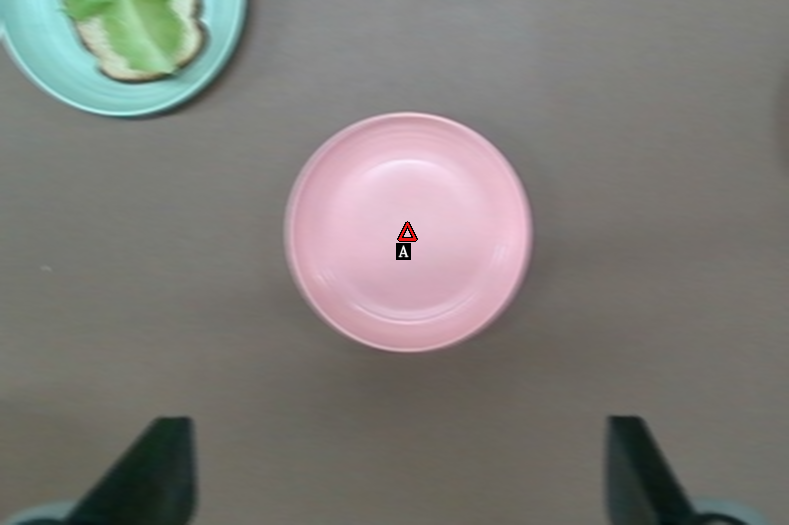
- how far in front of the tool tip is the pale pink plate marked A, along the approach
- approx. 41.9 centimetres
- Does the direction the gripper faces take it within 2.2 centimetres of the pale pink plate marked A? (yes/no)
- no
